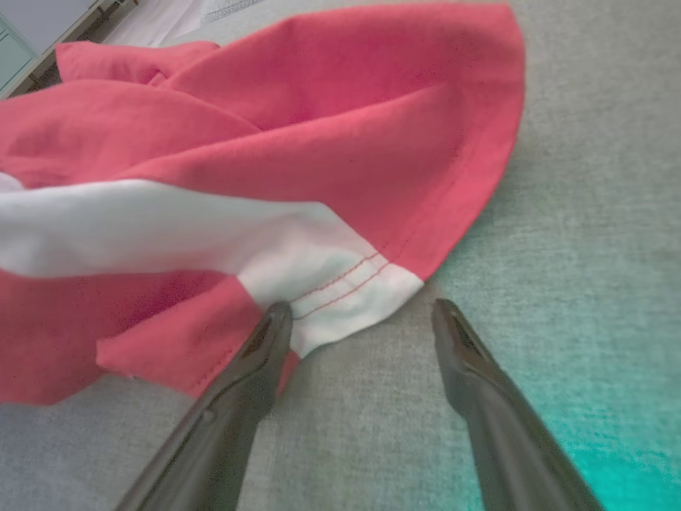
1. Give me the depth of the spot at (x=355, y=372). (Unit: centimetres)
That's 9.5cm.
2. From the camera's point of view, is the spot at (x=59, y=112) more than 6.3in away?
Nope
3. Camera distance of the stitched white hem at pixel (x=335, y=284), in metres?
I'd say 0.105m.
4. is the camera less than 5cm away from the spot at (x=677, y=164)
Nope
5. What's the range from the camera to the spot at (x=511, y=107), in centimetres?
Looks like 9.5cm.
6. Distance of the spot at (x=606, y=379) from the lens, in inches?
That's 2.9in.
